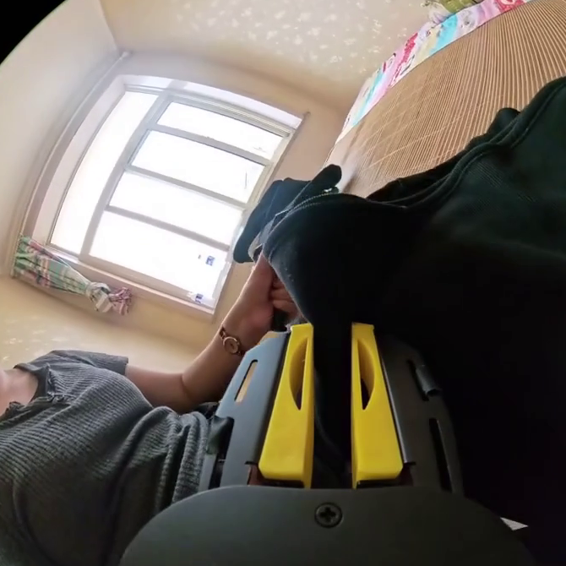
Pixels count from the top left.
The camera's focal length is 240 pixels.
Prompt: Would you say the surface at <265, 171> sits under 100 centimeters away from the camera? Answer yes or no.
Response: No

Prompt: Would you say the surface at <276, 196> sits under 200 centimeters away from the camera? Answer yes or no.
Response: Yes

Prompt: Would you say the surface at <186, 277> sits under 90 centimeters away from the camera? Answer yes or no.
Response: No

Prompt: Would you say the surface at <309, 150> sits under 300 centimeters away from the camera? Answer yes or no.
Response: Yes

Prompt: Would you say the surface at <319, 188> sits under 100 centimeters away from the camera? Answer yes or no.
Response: Yes

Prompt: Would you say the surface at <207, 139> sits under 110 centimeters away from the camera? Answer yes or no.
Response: No

